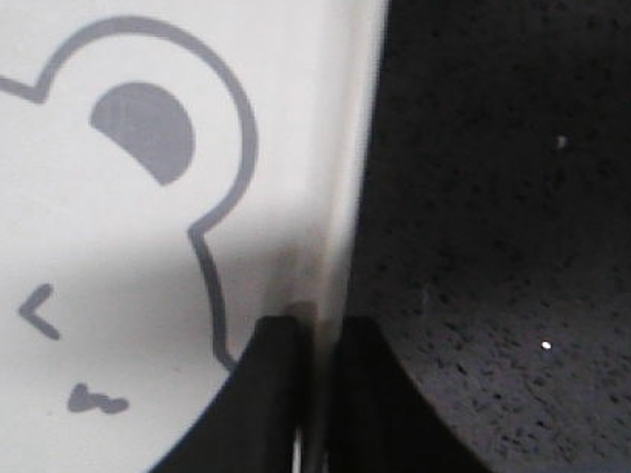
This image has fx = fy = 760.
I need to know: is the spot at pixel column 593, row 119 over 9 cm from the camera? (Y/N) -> Y
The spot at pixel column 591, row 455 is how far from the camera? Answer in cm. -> 21.6
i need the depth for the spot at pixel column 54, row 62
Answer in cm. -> 11.1
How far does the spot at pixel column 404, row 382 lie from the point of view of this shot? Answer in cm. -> 9.7
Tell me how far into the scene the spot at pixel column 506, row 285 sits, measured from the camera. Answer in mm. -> 209
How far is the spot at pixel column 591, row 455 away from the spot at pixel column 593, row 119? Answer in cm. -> 9.2
